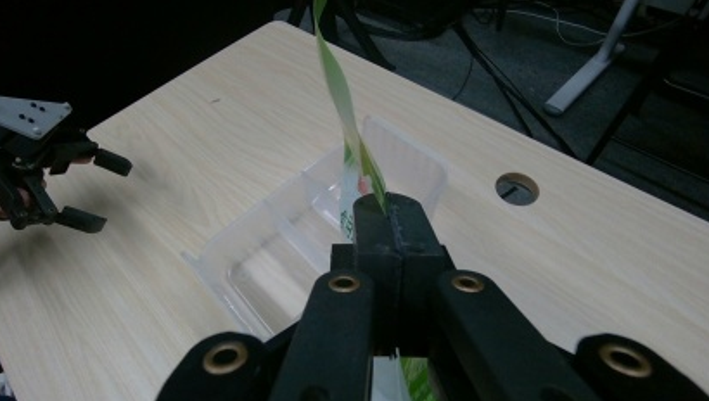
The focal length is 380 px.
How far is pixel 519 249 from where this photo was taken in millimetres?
399

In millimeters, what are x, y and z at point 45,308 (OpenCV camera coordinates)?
(-338, 119, 405)

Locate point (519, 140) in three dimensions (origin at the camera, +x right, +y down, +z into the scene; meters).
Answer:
(0.212, -0.077, 0.485)

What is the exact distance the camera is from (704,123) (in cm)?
121.5

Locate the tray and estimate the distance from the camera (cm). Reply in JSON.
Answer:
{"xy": [315, 244], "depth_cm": 42.3}

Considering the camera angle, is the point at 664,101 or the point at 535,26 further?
the point at 535,26

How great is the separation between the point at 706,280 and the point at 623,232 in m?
0.078

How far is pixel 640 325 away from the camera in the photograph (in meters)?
0.346

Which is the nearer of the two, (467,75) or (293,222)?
(293,222)

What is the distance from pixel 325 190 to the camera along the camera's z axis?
0.446 m

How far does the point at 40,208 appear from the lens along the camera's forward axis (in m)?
0.363

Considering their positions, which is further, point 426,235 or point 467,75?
point 467,75

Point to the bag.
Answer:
(348, 133)

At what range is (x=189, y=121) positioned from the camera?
0.558 m

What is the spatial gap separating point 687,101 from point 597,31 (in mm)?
838

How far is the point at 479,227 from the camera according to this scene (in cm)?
41.8

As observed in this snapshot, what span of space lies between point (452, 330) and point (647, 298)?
1.316ft

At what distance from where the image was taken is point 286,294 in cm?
39.2

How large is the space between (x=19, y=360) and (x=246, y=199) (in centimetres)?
27.7
